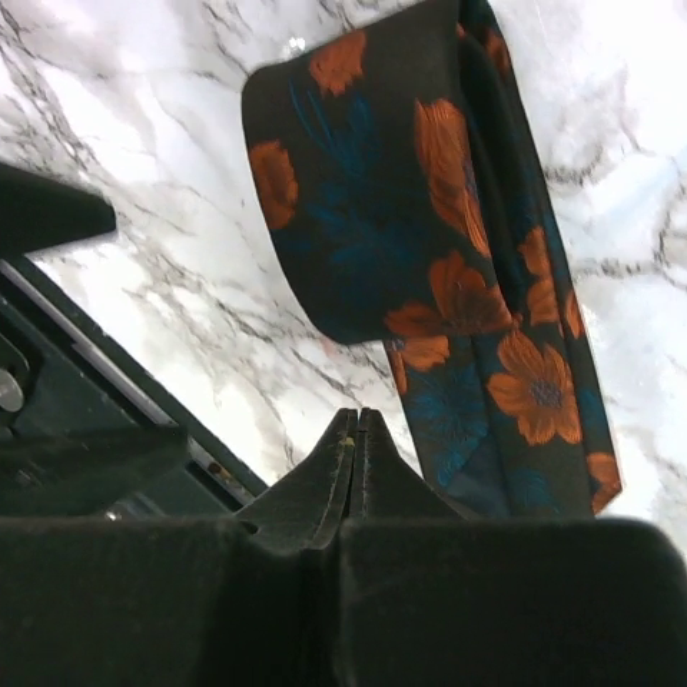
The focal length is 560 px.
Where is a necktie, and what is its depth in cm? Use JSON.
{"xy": [394, 158], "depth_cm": 14.0}
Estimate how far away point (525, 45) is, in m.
0.166
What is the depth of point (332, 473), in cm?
9.9
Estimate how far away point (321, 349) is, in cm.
24.0
